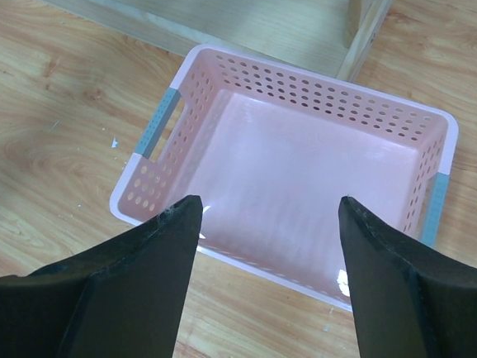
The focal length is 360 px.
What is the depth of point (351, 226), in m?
0.125
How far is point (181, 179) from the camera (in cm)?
42.9
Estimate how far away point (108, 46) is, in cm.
51.0
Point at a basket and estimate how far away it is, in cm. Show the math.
Position in the image: (325, 85)
Edge pixels: (152, 119), (437, 226)
Size in pixels = sqrt((437 - 152)^2 + (226 - 119)^2) = 304 px
Real size ≈ 29.5 cm
Distance = focal length * real size / size in pixels = 360 * 29.5 / 304 = 34.9 cm
